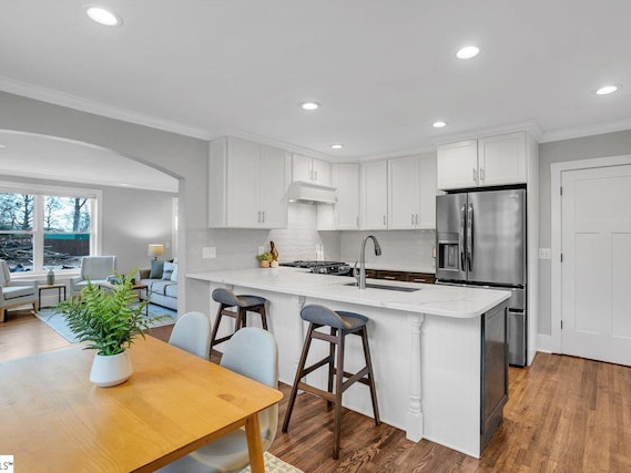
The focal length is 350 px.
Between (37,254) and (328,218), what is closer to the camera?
(328,218)

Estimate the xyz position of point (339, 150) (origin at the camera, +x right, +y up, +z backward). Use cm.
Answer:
(33, 115, -470)

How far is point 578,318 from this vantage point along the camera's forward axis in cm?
375

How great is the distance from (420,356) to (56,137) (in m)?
3.23

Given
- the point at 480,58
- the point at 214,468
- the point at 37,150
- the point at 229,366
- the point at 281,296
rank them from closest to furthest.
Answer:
the point at 214,468
the point at 229,366
the point at 480,58
the point at 281,296
the point at 37,150

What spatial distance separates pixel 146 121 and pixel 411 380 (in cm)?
322

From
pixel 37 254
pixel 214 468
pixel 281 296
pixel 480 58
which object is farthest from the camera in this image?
pixel 37 254

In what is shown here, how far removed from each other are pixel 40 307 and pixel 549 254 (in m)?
8.04

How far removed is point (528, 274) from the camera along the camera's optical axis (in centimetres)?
358

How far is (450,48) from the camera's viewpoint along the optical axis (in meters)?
2.12

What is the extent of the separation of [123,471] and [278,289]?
1.88 m

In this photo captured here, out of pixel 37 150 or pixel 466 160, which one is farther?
pixel 37 150

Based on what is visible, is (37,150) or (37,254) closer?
(37,150)

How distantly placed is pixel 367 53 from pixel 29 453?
94.3 inches

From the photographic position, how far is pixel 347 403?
264 cm

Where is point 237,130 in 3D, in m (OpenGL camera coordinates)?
(-0.83, 1.14, -3.77)

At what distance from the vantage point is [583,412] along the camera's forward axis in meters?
2.57

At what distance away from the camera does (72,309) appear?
136 cm

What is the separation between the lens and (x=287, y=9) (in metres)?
1.77

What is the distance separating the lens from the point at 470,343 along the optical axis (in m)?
2.05

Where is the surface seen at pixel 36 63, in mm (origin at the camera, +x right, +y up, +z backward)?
(-1845, 1142, -2315)

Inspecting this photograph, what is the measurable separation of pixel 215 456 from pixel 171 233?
298 inches

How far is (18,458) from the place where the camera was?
92 cm
